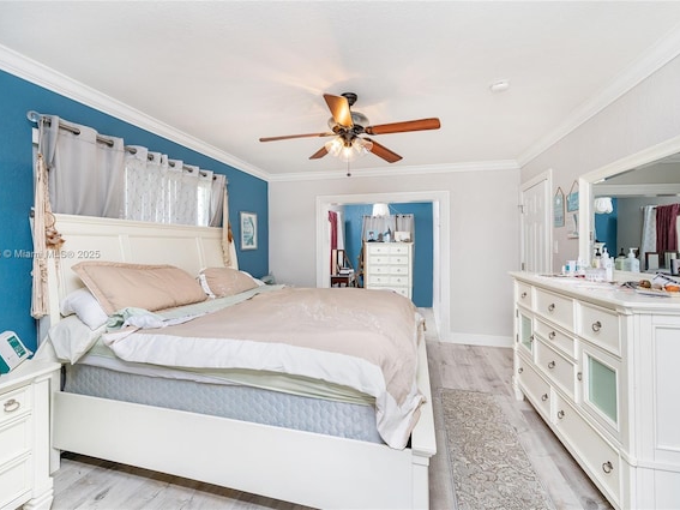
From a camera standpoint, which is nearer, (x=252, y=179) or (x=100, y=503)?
(x=100, y=503)

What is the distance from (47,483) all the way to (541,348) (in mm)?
2880

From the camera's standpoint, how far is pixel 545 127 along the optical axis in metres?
3.00

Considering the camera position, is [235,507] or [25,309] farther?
[25,309]

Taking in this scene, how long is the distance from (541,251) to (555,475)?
2226mm

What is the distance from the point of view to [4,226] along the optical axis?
1785mm

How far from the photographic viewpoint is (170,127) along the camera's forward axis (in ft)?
9.47

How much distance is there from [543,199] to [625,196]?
1.29 meters

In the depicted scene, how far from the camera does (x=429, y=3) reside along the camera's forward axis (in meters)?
1.45

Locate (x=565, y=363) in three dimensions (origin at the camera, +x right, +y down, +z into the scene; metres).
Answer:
(1.29, 0.62, 1.92)

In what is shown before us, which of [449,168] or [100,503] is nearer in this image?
[100,503]

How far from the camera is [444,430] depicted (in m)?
2.25

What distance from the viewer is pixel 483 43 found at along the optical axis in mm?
1742

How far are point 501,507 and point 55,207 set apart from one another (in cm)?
297

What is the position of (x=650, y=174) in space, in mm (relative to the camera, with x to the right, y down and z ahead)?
(1744, -453, 1898)

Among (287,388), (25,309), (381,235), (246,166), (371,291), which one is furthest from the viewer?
(381,235)

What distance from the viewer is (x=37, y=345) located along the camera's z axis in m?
1.95

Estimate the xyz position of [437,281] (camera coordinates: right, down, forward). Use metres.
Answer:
(1.35, 0.37, 4.63)

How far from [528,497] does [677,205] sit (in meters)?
1.65

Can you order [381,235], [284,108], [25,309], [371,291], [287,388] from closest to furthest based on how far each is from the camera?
[287,388]
[25,309]
[284,108]
[371,291]
[381,235]

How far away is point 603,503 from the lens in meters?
1.62

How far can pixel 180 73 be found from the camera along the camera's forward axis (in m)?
1.99

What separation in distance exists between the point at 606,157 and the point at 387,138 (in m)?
1.72
